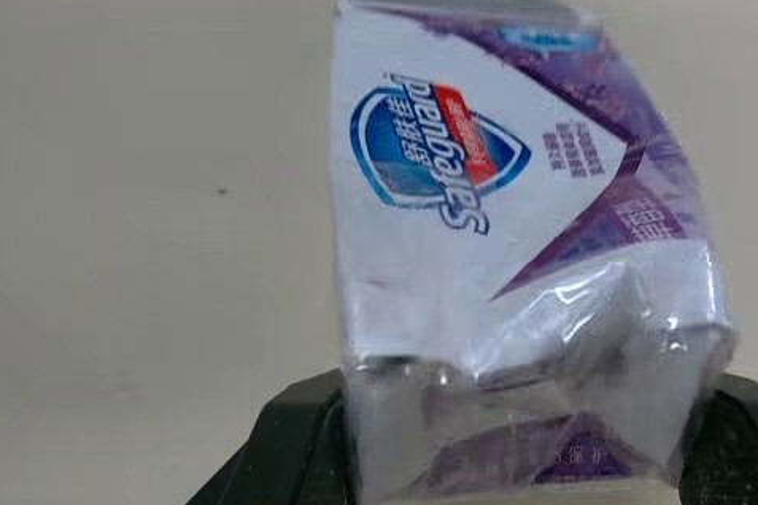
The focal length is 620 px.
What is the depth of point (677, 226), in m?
0.09
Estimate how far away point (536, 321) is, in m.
0.08
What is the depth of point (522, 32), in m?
0.12
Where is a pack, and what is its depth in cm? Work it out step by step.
Pixel: (510, 227)
Edges: (336, 243), (704, 212)
Size in the image = √((704 - 336)² + (243 - 212)²) = 369 px
Real size ≈ 5.3 cm
Distance from the camera = focal length × real size / size in the image = 620 × 5.3 / 369 = 8.9 cm
